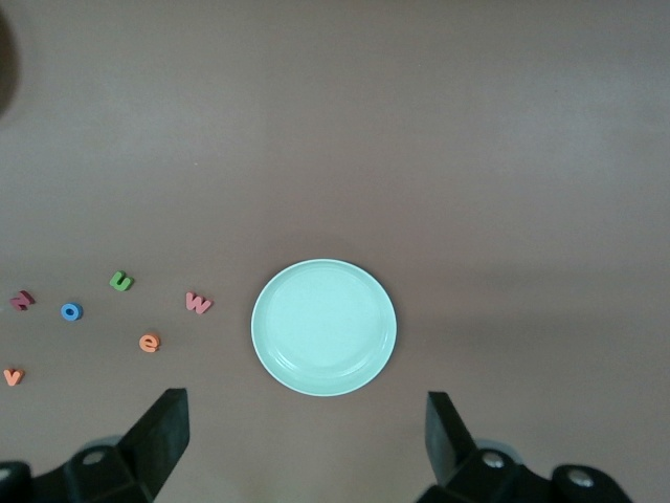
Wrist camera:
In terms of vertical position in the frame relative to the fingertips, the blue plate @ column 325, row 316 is further up.
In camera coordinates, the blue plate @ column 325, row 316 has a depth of 572 millimeters.
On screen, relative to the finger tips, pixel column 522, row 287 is higher.
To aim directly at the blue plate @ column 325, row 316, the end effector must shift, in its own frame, down.
